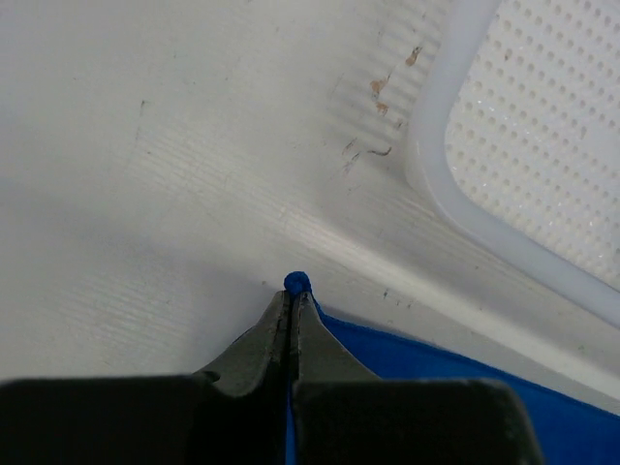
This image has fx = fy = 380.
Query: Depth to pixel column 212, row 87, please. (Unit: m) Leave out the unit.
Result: 0.220
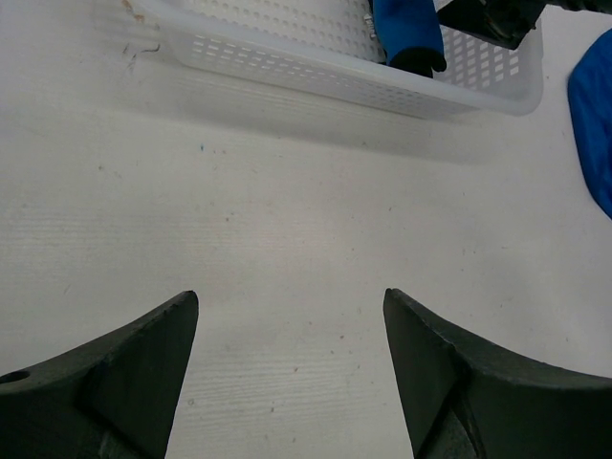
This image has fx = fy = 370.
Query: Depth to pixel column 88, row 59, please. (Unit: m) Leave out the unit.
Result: 0.285
